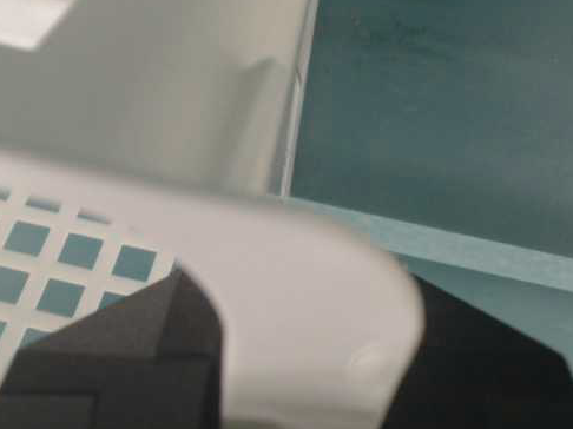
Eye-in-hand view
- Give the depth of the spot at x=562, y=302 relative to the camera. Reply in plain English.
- Relative to the camera, the spot at x=562, y=302 sits at a depth of 229 mm.
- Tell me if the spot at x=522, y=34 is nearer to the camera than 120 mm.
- No.
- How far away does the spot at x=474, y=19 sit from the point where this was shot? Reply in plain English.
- The distance between the lens and the spot at x=474, y=19 is 189 mm.
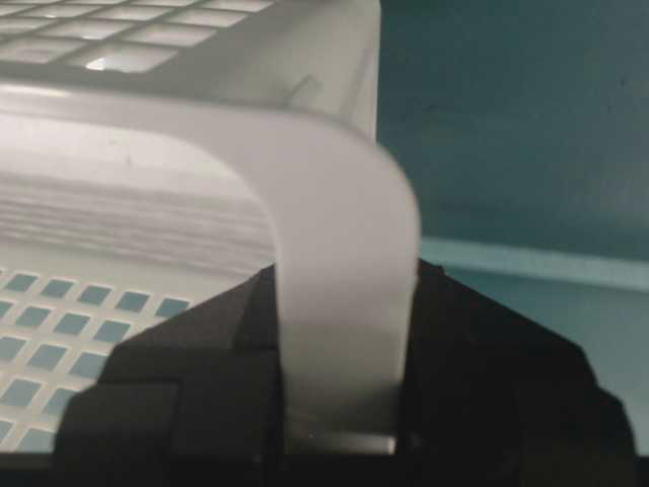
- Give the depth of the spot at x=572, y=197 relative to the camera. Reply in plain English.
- Relative to the camera, the spot at x=572, y=197 sits at a depth of 239 mm.
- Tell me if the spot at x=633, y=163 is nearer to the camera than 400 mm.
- Yes.
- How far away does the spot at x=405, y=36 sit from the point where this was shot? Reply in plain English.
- The distance between the lens and the spot at x=405, y=36 is 220 mm.
